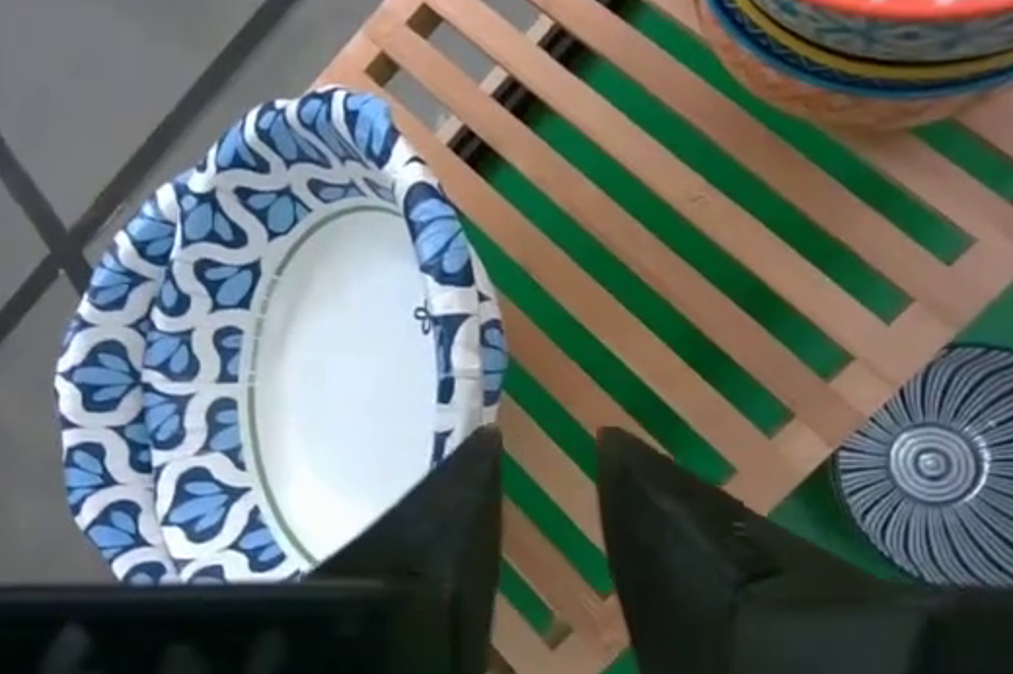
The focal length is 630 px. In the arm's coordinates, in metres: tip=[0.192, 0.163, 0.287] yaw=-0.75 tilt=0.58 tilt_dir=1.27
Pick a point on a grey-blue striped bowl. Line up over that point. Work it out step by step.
Grey-blue striped bowl: at (975, 464)
Where the gripper would land: (617, 450)
Error right in the picture ≈ 0.174 m
Error up in the picture ≈ -0.008 m
Picture right, in the arm's axes = (cos(yaw), sin(yaw)) = (cos(-0.75), sin(-0.75)) = (0.732, -0.682)
Picture up, in the arm's axes = (-sin(yaw), cos(yaw)) = (0.682, 0.732)
Move = error right × picture right + error up × picture up = 0.174 × (0.732, -0.682) + (-0.008) × (0.682, 0.732) = (0.122, -0.125) m
Goal = tip + move = (0.192, 0.163) + (0.122, -0.125) = (0.314, 0.038) m
Length of the move = √(0.122² + (-0.125)²) = 0.175 m
Lined up already (within 0.02 m)? 0.175 ≥ 0.02, so no
